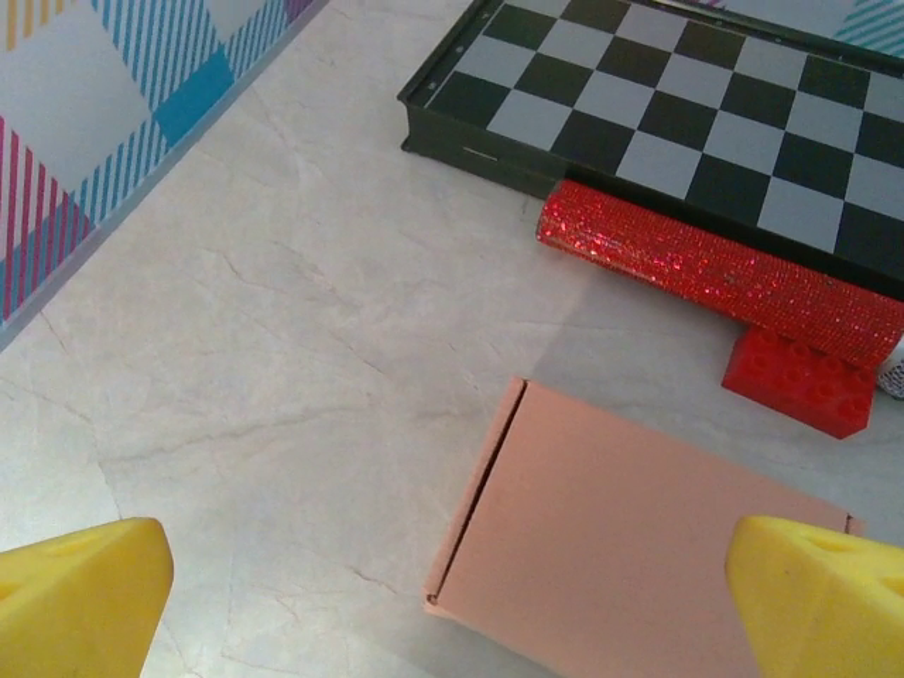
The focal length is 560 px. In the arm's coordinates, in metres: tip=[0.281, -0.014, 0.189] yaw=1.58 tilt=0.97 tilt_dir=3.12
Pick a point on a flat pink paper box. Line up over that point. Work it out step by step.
Flat pink paper box: at (636, 551)
Spot straight below the gripper: (432, 608)
Gap right in the picture ≈ 0.080 m
Gap up in the picture ≈ 0.019 m
Picture right, in the arm's axes = (cos(yaw), sin(yaw)) = (cos(1.58), sin(1.58)) = (-0.009, 1.000)
Picture up, in the arm's axes = (-sin(yaw), cos(yaw)) = (-1.000, -0.009)
Move = gap right × picture right + gap up × picture up = 0.080 × (-0.009, 1.000) + 0.019 × (-1.000, -0.009) = (-0.020, 0.080) m
Target = tip + move = (0.281, -0.014) + (-0.020, 0.080) = (0.261, 0.066) m
Length of the move = √((-0.020)² + 0.080²) = 0.082 m
Already lined up (within 0.02 m)? 0.082 ≥ 0.02, so no
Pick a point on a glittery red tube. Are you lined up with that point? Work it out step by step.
Glittery red tube: at (721, 269)
Spot straight below the gripper: (432, 608)
Gap right in the picture ≈ 0.148 m
Gap up in the picture ≈ 0.157 m
Picture right, in the arm's axes = (cos(yaw), sin(yaw)) = (cos(1.58), sin(1.58)) = (-0.009, 1.000)
Picture up, in the arm's axes = (-sin(yaw), cos(yaw)) = (-1.000, -0.009)
Move = gap right × picture right + gap up × picture up = 0.148 × (-0.009, 1.000) + 0.157 × (-1.000, -0.009) = (-0.158, 0.147) m
Target = tip + move = (0.281, -0.014) + (-0.158, 0.147) = (0.123, 0.133) m
Length of the move = √((-0.158)² + 0.147²) = 0.216 m
Lined up (within 0.02 m)? 0.216 ≥ 0.02, so no
